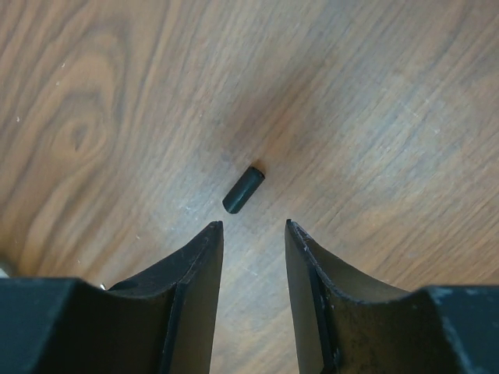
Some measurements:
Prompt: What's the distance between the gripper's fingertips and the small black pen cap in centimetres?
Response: 4

